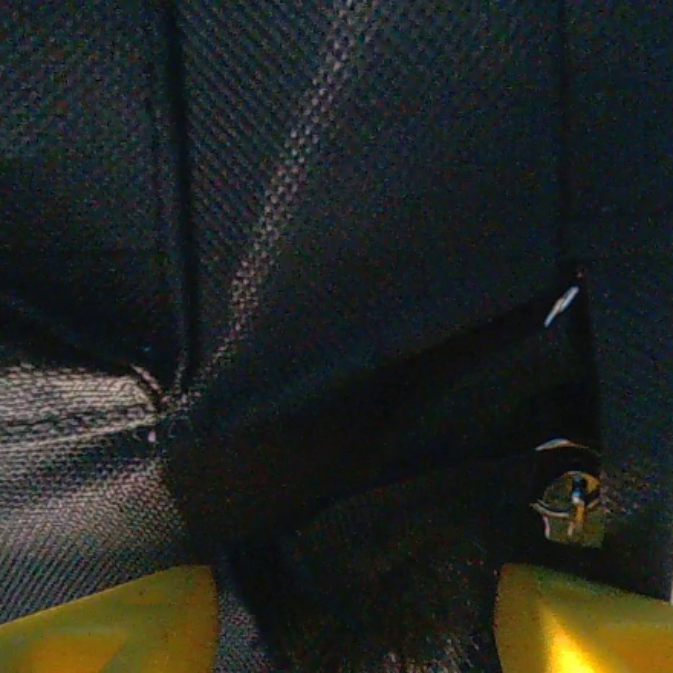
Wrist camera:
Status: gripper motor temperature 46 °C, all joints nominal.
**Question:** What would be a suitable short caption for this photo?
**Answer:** Close-up of dark fabric between gripper fingers

**Question:** Tell me how to nudge the arm so it's aiming right at the spot @ column 363, row 201. Measure in metres.
**Answer:** Right: 0.001 meters / up: 0.056 meters.

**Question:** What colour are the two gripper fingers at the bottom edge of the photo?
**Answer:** The gripper fingers are yellow.

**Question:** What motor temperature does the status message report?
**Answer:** The gripper motor temperature is 46 °C.

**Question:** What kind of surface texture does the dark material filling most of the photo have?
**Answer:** A woven fabric texture

